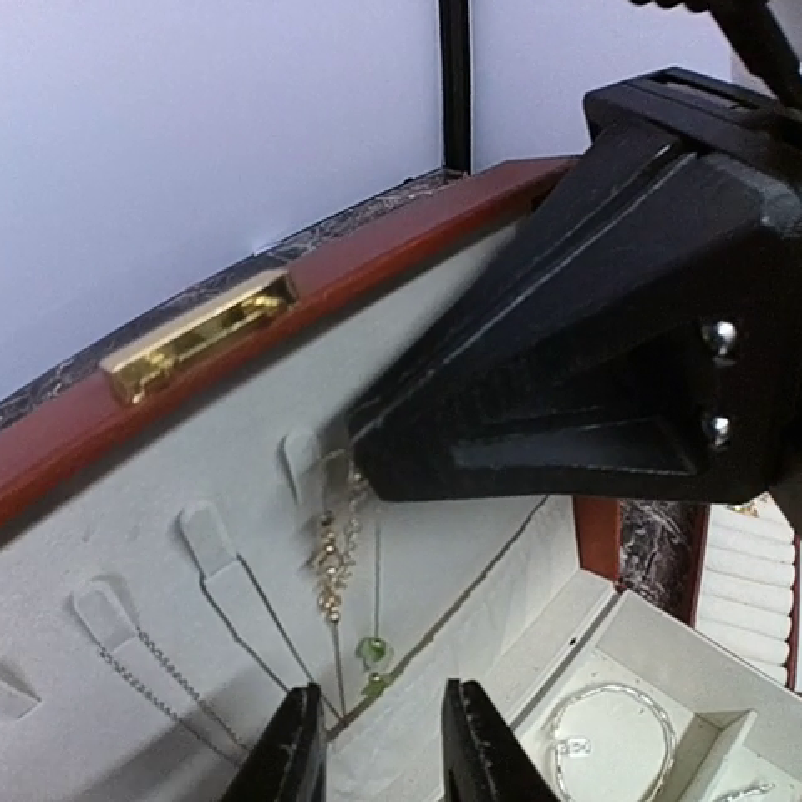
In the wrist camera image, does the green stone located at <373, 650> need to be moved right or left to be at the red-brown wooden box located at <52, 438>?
left
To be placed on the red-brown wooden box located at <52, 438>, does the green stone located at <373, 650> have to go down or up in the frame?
up
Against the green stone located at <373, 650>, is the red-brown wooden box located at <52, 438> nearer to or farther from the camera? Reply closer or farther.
closer
